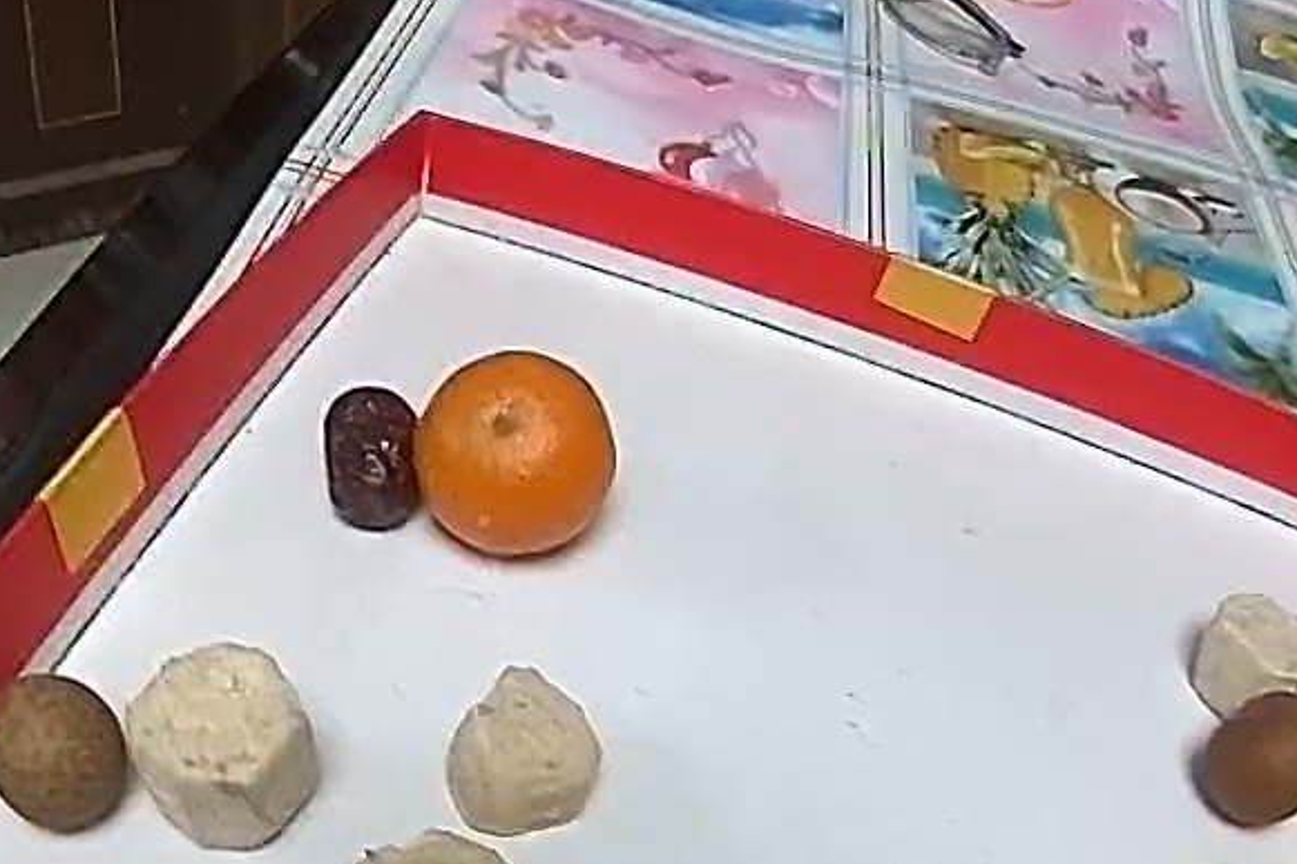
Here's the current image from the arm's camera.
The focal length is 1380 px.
[request] What sign is the brown round fruit seen at (54,751)'s horizontal offset from centre if leftward counts as positive, positive or negative?
[reply] positive
[request] If a bug swapped left and right in a detector, which object would it wrongly call the right one, the dark date or the brown round fruit seen at (54,751)?
[reply] the brown round fruit
